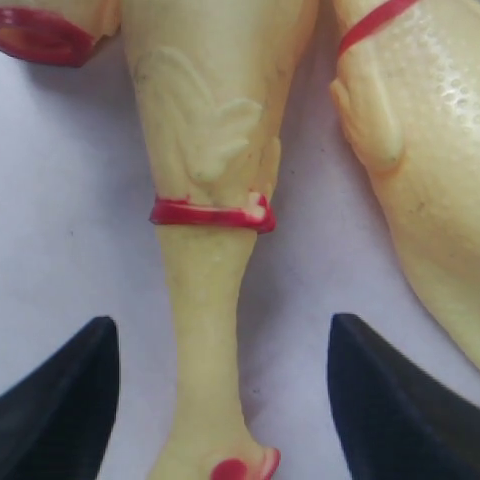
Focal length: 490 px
Q: lateral offset of the small chicken seen at (439, 84) from the end effector's fingertips. [cm] Round it. Format: JSON Use signs: + is right.
A: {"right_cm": 8}
Q: what's the forward distance to the small chicken seen at (439, 84) from the fingertips along the approach axis
[cm] Round it. Format: JSON
A: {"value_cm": 9}
